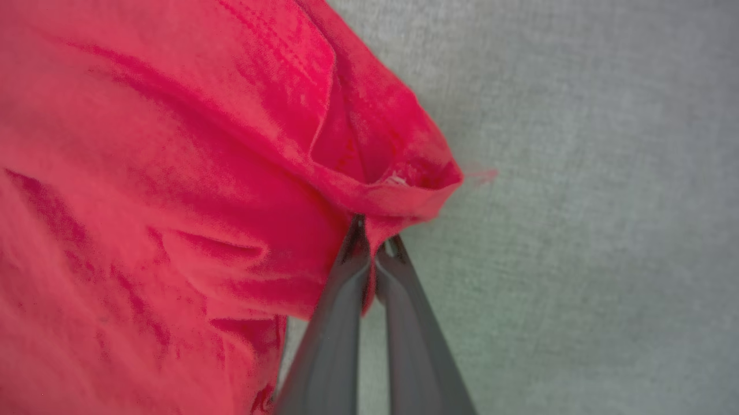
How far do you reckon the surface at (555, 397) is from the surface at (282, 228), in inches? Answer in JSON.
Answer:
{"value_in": 5.0}
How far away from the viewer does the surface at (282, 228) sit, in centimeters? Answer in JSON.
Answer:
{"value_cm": 9.8}
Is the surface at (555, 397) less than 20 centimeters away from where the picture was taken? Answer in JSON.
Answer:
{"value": true}
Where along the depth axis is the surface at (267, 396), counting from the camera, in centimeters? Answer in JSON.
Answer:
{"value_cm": 11.3}
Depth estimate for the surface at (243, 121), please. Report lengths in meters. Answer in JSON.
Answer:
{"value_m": 0.094}
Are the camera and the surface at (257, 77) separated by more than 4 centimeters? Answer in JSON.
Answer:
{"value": true}
